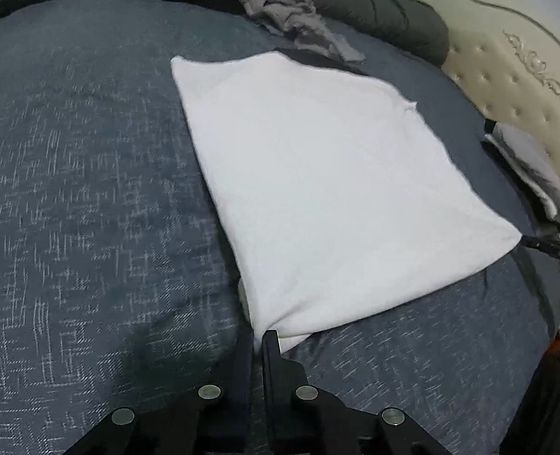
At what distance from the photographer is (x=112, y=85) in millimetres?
246

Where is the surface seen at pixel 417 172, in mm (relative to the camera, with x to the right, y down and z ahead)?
(186, -79, 345)

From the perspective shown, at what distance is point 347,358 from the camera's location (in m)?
0.187

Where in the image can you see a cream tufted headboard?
(514, 74)

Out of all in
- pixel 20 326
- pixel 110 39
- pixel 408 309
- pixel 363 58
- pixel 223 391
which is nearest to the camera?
pixel 223 391

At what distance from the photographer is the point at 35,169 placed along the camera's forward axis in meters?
0.167

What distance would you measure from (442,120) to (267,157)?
60.4cm

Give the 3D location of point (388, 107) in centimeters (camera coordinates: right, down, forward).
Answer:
(18.0, -20.1, 41.4)

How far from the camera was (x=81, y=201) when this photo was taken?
17.4 cm

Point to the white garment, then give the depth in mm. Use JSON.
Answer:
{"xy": [327, 189], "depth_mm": 247}

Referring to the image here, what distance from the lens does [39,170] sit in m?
0.169

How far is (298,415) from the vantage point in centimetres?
6.8

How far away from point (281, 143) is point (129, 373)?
0.735 feet

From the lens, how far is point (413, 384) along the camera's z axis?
7.75 inches

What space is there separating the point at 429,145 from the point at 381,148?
0.160 metres

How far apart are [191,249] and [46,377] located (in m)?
0.134

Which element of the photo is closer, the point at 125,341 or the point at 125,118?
the point at 125,341

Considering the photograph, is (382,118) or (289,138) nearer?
(289,138)

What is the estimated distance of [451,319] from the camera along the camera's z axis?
0.253 metres

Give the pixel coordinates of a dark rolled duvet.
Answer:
[382, 12]
